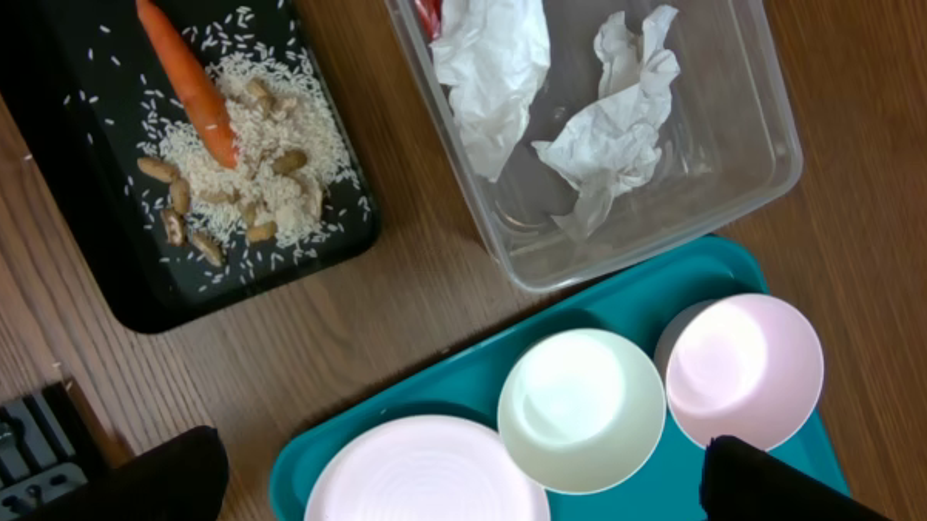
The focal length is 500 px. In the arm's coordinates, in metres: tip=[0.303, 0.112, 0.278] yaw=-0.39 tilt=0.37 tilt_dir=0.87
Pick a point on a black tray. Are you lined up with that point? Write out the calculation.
Black tray: at (34, 36)
Spot straight below the gripper: (419, 282)
Gap right in the image ≈ -0.254 m
Gap up in the image ≈ 0.165 m
Image right, in the arm's axes = (cos(yaw), sin(yaw)) = (cos(-0.39), sin(-0.39)) = (0.925, -0.380)
Image up, in the arm's axes = (-sin(yaw), cos(yaw)) = (0.380, 0.925)
Move = gap right × image right + gap up × image up = -0.254 × (0.925, -0.380) + 0.165 × (0.380, 0.925) = (-0.172, 0.249) m
Goal = tip + move = (0.303, 0.112) + (-0.172, 0.249) = (0.131, 0.361) m
Length of the move = √((-0.172)² + 0.249²) = 0.303 m
Lined up (within 0.02 m)? 0.303 ≥ 0.02, so no
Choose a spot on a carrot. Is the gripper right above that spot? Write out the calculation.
Carrot: at (198, 94)
Spot straight below the gripper: (419, 282)
Gap right in the image ≈ -0.143 m
Gap up in the image ≈ 0.125 m
Image right, in the arm's axes = (cos(yaw), sin(yaw)) = (cos(-0.39), sin(-0.39)) = (0.925, -0.380)
Image up, in the arm's axes = (-sin(yaw), cos(yaw)) = (0.380, 0.925)
Move = gap right × image right + gap up × image up = -0.143 × (0.925, -0.380) + 0.125 × (0.380, 0.925) = (-0.085, 0.170) m
Goal = tip + move = (0.303, 0.112) + (-0.085, 0.170) = (0.218, 0.282) m
Length of the move = √((-0.085)² + 0.170²) = 0.190 m
Lined up (within 0.02 m)? 0.190 ≥ 0.02, so no
